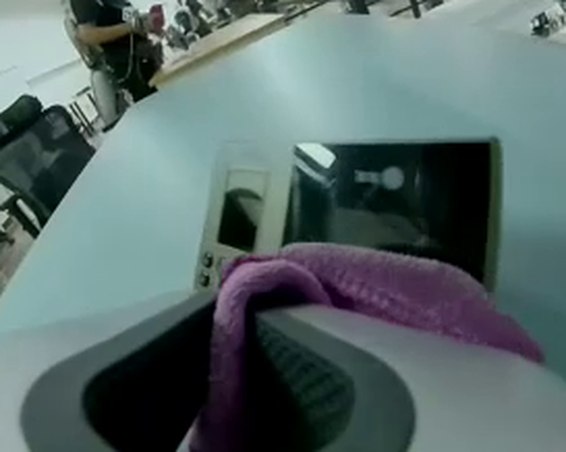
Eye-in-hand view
> dist point x=345, y=324 to point x=511, y=67 (cm)? Just the number.
38.0
> distance camera point x=511, y=67
Measure in cm. Just the number.
29.9
> Which is closer: point x=137, y=266, point x=208, y=113?
point x=137, y=266
> Measure how far point x=208, y=113 and point x=137, y=266 are from each other. Measure in cm. Just the number.
38.4
> I want to know how far point x=322, y=36 is from point x=241, y=175. Measure in cm. Just the number.
69.7
> Give me the range from the camera to point x=322, y=36. Measure in cm. Just the number.
69.8
> How far into the scene is point x=345, y=324, counting from the camera (cm)? Just the number.
8.7
